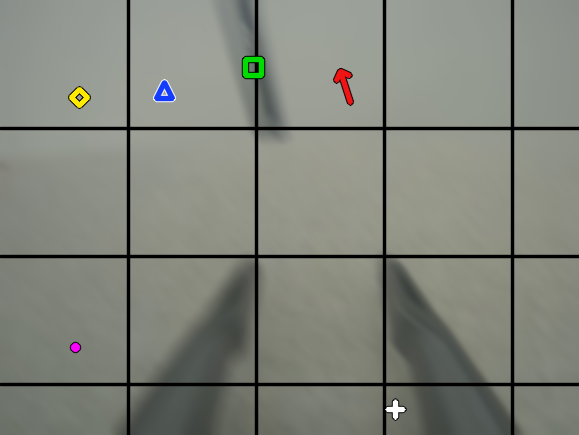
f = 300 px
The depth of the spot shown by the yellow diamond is 674 mm.
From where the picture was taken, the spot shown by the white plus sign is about 83 mm away.
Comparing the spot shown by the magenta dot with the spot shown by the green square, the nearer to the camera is the spot shown by the magenta dot.
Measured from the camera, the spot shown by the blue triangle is 606 mm away.
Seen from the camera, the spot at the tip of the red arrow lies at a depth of 494 mm.
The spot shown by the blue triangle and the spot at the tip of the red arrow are 348 mm apart.
